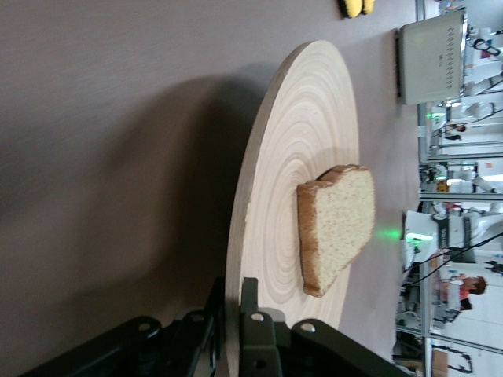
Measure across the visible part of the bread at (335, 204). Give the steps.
True size ≈ 10.8 cm
Endpoints: (334, 166), (338, 272)
Size in the image = sqrt((338 - 334)^2 + (272 - 166)^2) = 106 px
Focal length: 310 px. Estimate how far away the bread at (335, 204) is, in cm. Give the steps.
Depth = focal length * true size / size in the image = 310 * 10.8 / 106 = 31.6 cm
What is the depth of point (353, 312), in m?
0.551
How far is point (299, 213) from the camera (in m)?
0.277
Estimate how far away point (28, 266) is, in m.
0.123
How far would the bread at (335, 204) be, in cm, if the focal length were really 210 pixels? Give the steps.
Depth = focal length * true size / size in the image = 210 * 10.8 / 106 = 21.4 cm
